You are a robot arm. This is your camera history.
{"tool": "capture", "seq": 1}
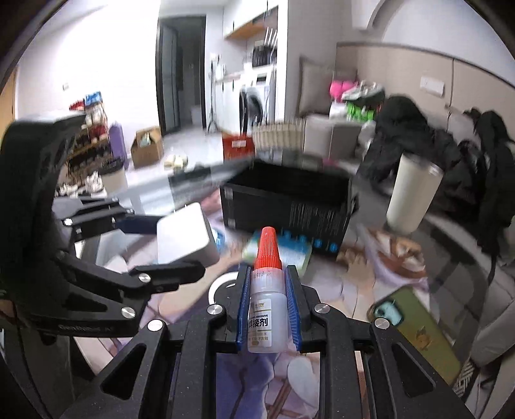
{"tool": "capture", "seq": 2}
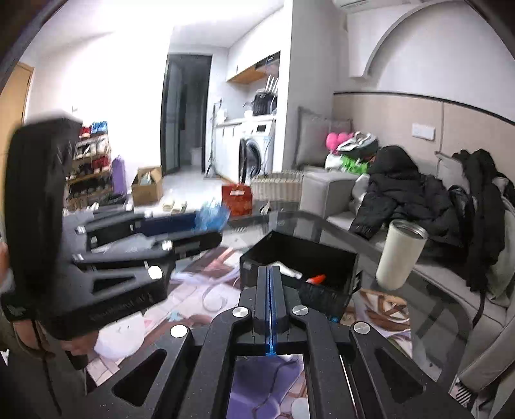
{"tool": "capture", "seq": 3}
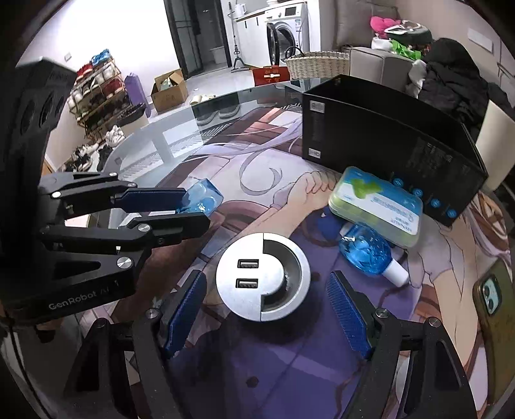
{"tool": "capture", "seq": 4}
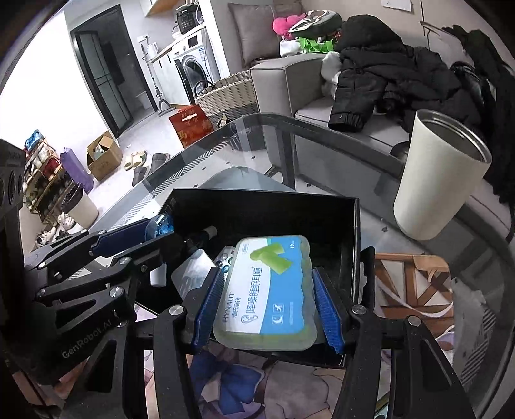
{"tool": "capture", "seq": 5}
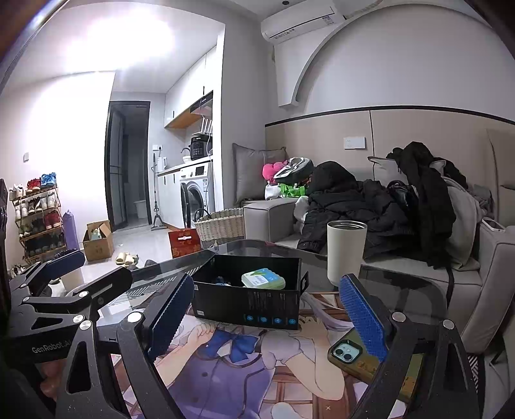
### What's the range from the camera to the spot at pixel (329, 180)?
Around 108.4 cm.

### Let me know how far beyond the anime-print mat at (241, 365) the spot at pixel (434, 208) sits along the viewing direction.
By about 30.3 cm.

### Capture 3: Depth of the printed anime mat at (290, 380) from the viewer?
About 8.3 cm from the camera.

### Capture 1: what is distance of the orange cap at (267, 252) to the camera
The orange cap at (267, 252) sits about 12.0 cm away.

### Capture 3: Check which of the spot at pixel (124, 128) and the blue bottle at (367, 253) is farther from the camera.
the spot at pixel (124, 128)

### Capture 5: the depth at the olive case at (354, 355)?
17.2 cm, roughly.

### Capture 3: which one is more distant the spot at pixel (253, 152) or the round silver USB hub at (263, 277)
The spot at pixel (253, 152) is the farther one.

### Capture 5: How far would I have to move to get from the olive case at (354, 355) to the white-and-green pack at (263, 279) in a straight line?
My estimate is 18.0 cm.

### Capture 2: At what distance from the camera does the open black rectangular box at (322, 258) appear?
The depth is 34.6 cm.

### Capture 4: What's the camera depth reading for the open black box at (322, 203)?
About 14.5 cm.

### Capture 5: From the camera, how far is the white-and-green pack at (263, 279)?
Depth: 29.6 cm.

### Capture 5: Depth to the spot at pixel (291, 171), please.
137.9 cm, roughly.

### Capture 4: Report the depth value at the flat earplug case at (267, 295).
Estimated at 9.8 cm.

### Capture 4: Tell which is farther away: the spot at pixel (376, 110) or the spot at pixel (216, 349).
The spot at pixel (376, 110) lies farther out.

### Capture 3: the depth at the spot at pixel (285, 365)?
The camera is 9.0 cm from the spot at pixel (285, 365).

